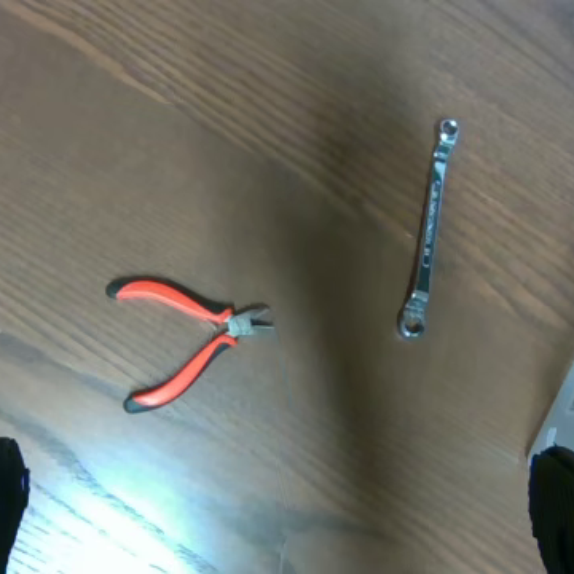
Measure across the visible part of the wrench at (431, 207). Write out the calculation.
Real span: about 17.1 cm
Edges: (409, 339), (446, 120)
Span in pixels = sqrt((446 - 409)^2 + (339 - 120)^2) = 222 px
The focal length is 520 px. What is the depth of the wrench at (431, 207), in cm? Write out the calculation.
Depth = focal length * real span / span in pixels = 520 * 17.1 / 222 = 40.1 cm
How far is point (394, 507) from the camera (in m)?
0.348
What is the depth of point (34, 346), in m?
0.333
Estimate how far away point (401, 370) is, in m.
0.363
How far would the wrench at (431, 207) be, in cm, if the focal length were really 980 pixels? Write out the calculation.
Depth = focal length * real span / span in pixels = 980 * 17.1 / 222 = 75.5 cm
